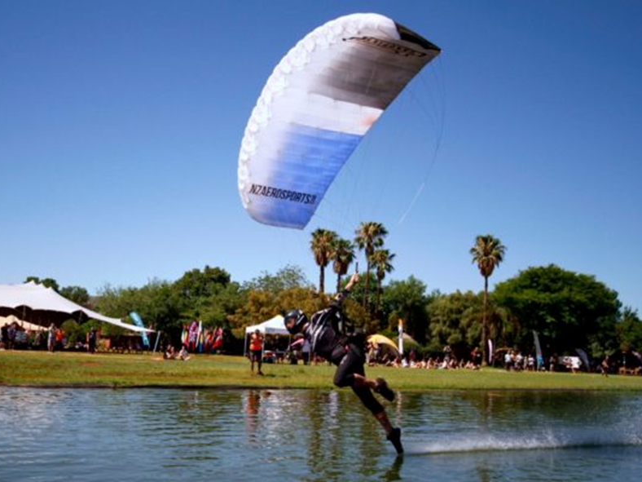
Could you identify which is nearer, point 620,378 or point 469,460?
point 469,460

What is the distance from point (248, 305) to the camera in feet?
241

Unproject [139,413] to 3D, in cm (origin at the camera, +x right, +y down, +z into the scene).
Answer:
(-344, 326, 1427)

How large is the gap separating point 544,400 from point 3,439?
17922 mm

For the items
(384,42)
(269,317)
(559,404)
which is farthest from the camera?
(269,317)

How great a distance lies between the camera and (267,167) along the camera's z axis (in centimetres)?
1475

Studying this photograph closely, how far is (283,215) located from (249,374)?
606 inches

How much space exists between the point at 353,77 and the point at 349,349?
6.19 meters

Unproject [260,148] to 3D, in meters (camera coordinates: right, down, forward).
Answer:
(-1.19, -1.81, 14.72)

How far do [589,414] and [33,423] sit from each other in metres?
13.6

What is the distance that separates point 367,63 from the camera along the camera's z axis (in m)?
14.9

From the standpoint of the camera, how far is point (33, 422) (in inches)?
478

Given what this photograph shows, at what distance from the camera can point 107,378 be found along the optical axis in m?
22.0

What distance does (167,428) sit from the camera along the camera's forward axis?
12255mm

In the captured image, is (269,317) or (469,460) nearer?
(469,460)

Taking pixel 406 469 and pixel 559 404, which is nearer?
pixel 406 469

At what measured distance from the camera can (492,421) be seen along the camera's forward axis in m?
15.7

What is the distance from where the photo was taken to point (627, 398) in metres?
28.1

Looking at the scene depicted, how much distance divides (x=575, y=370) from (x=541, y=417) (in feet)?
205

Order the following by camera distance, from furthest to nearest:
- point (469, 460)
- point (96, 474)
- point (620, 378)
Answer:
point (620, 378)
point (469, 460)
point (96, 474)

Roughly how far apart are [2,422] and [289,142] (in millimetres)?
7096

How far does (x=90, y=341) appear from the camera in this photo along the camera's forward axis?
49794 millimetres

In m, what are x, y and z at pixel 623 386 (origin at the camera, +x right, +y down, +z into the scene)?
(14.56, 7.01, 35.94)
